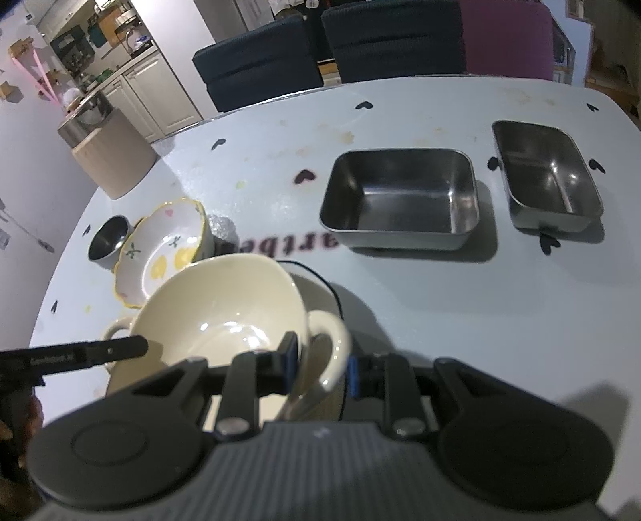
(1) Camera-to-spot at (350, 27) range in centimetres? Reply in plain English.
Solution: Somewhere near 59.9 cm.
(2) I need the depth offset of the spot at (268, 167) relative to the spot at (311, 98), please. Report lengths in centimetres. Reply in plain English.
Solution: I'd say -7.5 cm.
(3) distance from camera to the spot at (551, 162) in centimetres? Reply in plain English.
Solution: Close to 25.6 cm.
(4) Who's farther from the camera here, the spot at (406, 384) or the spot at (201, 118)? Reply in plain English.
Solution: The spot at (201, 118) is the more distant one.
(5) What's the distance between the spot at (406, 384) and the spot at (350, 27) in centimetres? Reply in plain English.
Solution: roughly 87.3 cm
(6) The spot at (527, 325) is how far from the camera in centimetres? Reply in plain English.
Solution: It's about 20.2 cm away.
